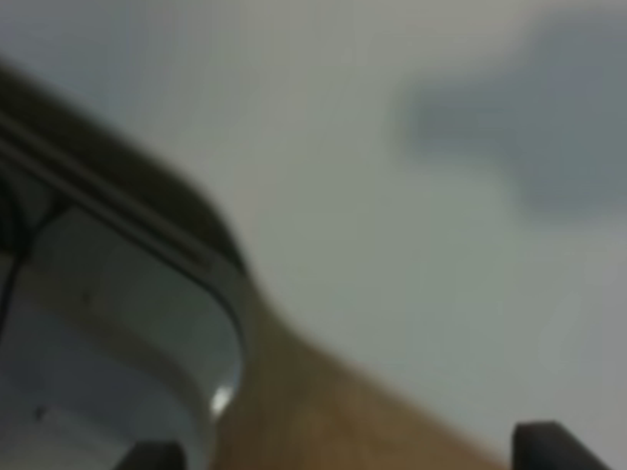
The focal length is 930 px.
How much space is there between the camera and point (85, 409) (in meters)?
0.526

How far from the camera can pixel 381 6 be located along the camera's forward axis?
0.297m

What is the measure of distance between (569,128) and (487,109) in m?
0.027

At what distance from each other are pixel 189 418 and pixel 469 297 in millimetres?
295

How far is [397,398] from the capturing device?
32.8 centimetres

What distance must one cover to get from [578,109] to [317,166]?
0.282 feet

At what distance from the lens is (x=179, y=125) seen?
307 mm

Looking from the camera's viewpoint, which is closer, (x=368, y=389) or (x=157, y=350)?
(x=368, y=389)

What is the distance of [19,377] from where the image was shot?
0.518m

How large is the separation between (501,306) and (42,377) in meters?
0.301

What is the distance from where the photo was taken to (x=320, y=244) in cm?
31.6

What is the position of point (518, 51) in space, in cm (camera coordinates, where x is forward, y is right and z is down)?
(29.9, 6.5, -5.8)

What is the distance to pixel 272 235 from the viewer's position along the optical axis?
315mm

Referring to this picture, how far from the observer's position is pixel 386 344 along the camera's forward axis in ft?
1.060

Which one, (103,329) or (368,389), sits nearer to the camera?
(368,389)

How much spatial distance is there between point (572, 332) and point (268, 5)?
0.489 feet

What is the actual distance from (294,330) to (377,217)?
4.9 cm

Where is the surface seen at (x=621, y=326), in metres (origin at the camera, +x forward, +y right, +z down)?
(0.318, 0.104, 0.031)

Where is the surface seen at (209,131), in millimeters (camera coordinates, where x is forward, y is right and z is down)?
(307, -34, -34)

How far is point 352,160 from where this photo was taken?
30.9cm
